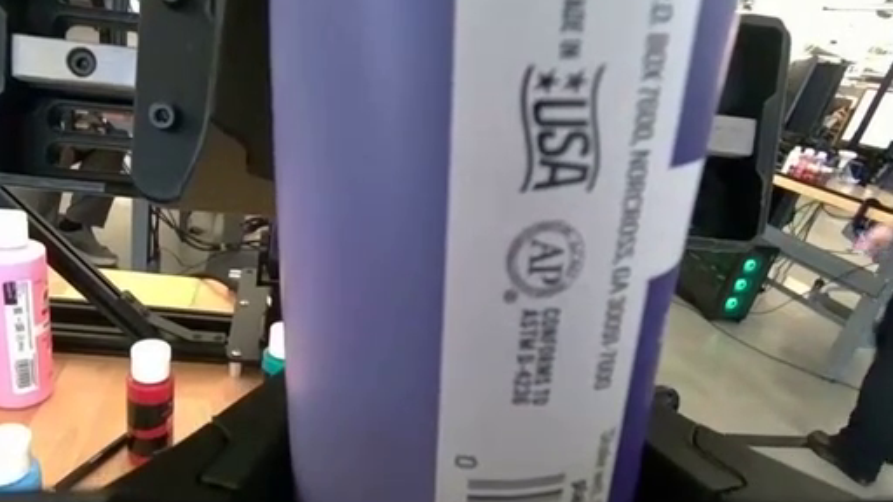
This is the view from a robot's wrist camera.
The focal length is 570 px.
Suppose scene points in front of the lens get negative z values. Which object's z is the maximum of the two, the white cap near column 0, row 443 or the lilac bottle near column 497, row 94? The lilac bottle
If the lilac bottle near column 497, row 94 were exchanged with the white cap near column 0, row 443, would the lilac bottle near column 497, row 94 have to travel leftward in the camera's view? Yes
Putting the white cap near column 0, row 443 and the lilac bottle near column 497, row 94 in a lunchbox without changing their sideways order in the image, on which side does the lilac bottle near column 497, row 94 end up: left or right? Right
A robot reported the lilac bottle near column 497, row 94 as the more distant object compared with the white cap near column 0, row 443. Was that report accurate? No
